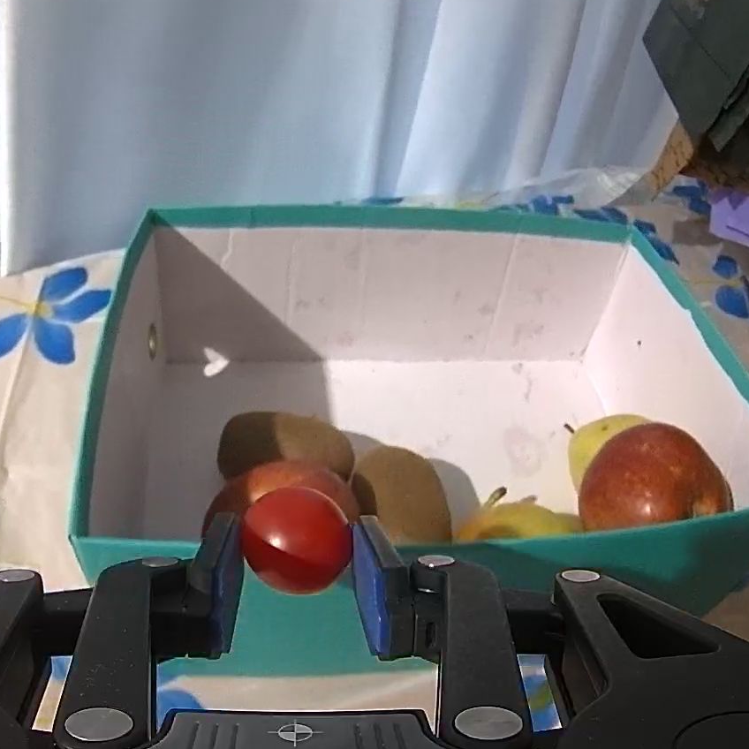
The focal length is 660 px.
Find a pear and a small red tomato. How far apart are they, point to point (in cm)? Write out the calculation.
Pear: pixel (518, 517), depth ~ 26.4 cm
Small red tomato: pixel (292, 529), depth ~ 13.7 cm
Gap across the image ~ 10.0 cm
Depth gap = 26.4 - 13.7 = 12.7 cm
Straight-line distance = sqrt(gap across the image**2 + depth gap**2) = sqrt(10.0**2 + 12.7**2) = 16.2 cm
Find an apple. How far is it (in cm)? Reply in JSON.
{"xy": [651, 473], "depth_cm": 22.9}
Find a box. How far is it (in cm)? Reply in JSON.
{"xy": [445, 334], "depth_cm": 40.0}
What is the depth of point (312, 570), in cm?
13.7
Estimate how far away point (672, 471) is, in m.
0.226
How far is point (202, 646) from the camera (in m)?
0.097
